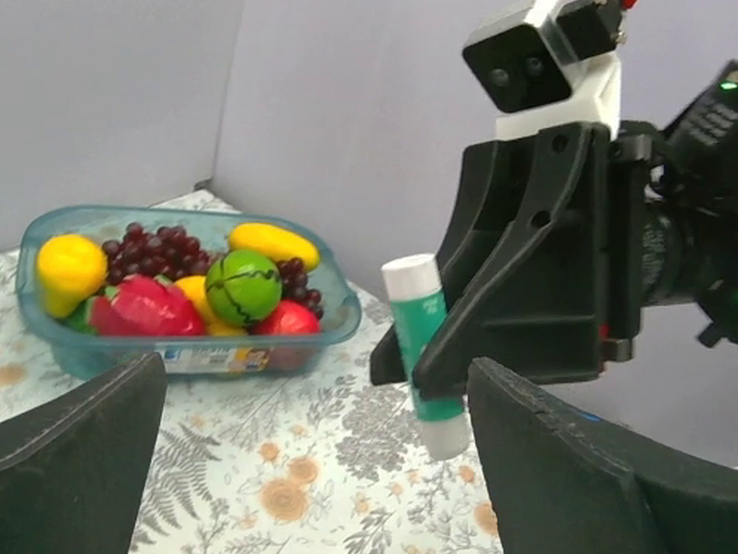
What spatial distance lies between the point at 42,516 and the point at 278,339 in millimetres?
514

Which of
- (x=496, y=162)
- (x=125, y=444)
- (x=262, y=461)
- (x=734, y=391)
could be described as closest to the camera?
(x=125, y=444)

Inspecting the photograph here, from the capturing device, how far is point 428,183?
0.81 metres

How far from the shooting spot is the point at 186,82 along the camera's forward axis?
0.85 m

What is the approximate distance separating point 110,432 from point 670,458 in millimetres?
96

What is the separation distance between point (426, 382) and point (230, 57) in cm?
83.0

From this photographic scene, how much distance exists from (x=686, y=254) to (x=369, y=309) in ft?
1.92

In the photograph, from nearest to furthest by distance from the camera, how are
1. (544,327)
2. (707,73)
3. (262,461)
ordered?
1. (544,327)
2. (262,461)
3. (707,73)

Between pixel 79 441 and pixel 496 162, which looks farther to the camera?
pixel 496 162

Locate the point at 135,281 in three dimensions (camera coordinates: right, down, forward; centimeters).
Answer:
(-24.2, 0.5, 58.8)

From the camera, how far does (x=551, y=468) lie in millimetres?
97

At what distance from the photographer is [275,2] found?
84.4 cm

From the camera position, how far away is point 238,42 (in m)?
0.90

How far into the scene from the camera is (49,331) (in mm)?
505

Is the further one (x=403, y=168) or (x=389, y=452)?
(x=403, y=168)

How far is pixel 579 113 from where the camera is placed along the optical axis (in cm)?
25.8

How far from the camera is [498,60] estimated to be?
266mm

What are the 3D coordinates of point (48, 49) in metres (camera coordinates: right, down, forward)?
(-0.364, -0.259, 0.638)

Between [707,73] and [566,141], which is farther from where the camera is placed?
[707,73]

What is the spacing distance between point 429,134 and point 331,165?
165 mm

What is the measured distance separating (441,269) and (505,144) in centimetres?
6.6

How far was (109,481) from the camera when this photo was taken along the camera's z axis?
10.7 centimetres

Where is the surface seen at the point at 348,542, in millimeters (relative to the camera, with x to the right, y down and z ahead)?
(-19, 244, 525)
